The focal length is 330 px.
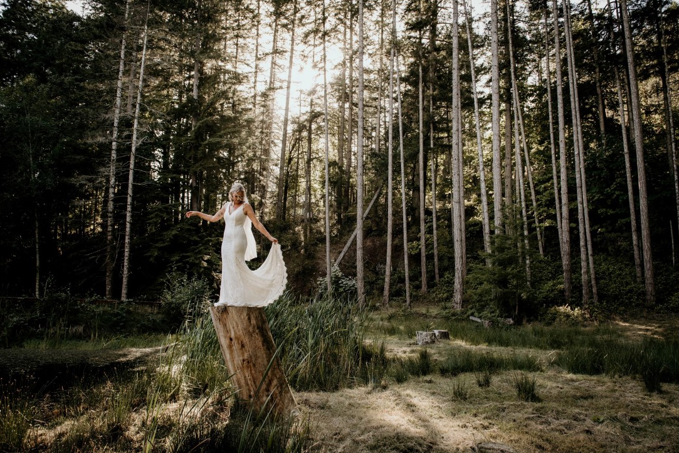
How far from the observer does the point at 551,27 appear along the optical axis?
1543 centimetres

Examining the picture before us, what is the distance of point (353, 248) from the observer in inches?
794

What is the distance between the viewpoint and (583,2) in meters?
14.6

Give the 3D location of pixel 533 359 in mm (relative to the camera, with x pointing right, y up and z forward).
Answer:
(3196, -2193, 5366)

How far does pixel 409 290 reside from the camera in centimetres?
1543

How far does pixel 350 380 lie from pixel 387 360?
43.3 inches

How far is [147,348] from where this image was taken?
642 cm

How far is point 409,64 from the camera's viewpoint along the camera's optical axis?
16.7 meters

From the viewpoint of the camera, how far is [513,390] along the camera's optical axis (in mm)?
4154

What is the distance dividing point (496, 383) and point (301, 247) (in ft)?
54.3

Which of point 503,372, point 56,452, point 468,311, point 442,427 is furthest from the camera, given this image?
point 468,311

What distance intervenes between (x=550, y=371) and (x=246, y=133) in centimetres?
1540

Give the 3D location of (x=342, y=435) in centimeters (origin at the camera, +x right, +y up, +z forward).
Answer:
(3, -194, 303)

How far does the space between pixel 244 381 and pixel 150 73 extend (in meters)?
16.5

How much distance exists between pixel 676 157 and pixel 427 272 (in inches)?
445

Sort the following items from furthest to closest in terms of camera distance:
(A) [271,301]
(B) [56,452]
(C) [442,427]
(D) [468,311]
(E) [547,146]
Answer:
(E) [547,146]
(D) [468,311]
(A) [271,301]
(C) [442,427]
(B) [56,452]

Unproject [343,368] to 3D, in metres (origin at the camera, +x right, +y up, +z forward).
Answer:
(0.06, -2.12, 4.89)

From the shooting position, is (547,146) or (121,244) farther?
(547,146)

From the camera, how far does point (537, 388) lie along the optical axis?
13.8ft

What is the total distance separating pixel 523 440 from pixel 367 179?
74.1ft

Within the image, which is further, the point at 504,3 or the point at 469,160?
the point at 469,160

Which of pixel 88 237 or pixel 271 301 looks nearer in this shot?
pixel 271 301

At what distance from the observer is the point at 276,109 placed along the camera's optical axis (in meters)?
23.3
